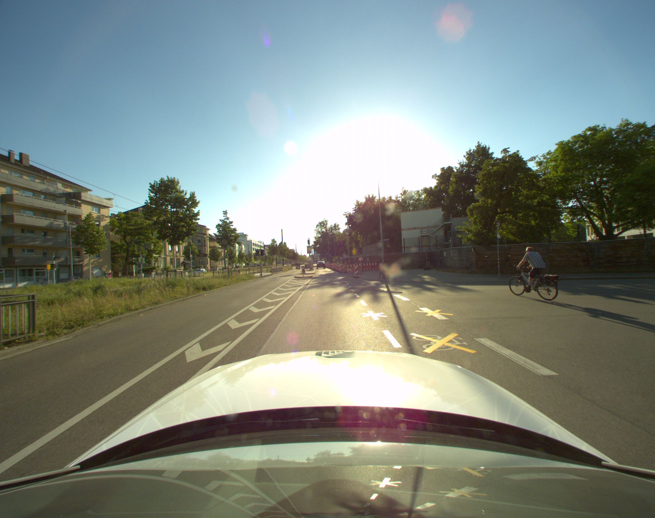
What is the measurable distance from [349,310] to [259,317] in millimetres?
2625

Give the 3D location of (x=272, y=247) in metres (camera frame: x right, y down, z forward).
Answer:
(-10.36, -1.79, 42.85)

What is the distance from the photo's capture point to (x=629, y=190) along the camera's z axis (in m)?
16.8

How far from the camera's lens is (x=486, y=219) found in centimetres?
1889

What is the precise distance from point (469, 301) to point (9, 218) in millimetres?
53759

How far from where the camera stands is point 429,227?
35.5 meters

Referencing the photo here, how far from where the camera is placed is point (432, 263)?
3028 centimetres

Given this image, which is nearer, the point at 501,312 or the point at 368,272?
the point at 501,312

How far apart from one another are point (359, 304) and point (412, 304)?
176 centimetres

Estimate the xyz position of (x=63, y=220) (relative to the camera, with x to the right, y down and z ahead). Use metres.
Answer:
(-42.94, -5.89, 39.12)

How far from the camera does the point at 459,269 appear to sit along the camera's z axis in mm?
21184

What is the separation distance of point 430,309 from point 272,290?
29.3ft

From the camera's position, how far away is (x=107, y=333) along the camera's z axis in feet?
18.8

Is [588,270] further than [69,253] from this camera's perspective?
No

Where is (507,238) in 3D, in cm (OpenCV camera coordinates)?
(1480, -158, 2068)

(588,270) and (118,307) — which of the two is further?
(588,270)

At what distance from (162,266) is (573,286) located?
79061mm

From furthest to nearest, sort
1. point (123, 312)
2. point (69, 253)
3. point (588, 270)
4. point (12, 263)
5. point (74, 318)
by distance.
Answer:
point (69, 253) > point (12, 263) > point (588, 270) > point (123, 312) > point (74, 318)

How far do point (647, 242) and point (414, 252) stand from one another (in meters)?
23.9

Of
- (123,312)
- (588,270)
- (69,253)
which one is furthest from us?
(69,253)

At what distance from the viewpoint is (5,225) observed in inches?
1288

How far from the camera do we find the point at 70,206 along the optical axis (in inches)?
1638

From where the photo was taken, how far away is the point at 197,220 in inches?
578
